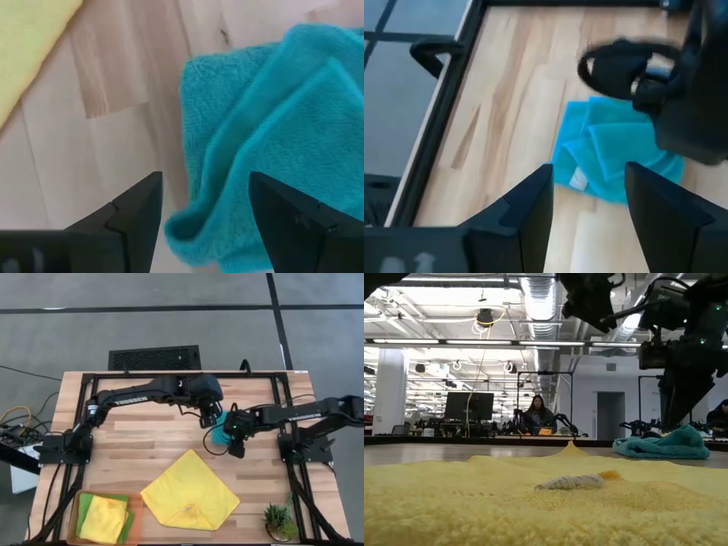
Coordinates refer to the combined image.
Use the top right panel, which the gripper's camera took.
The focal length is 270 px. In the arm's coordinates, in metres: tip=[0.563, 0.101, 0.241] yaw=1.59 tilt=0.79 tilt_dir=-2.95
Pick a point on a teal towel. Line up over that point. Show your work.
Teal towel: pixel (614, 145)
Going straight down, the gripper lands at: (607, 223)
Gap right in the image: about 0.016 m
Gap up in the image: about 0.094 m
Image right, in the arm's axes = (cos(yaw), sin(yaw)) = (cos(1.59), sin(1.59)) = (-0.019, 1.000)
Image up, in the arm's axes = (-sin(yaw), cos(yaw)) = (-1.000, -0.019)
Move = gap right * image right + gap up * image up = 0.016 * (-0.019, 1.000) + 0.094 * (-1.000, -0.019) = (-0.094, 0.014) m
Goal = tip + move = (0.563, 0.101) + (-0.094, 0.014) = (0.469, 0.115) m
Length of the move = sqrt((-0.094)^2 + 0.014^2) = 0.095 m
Already lined up (within 0.02 m)? 0.095 >= 0.02, so no
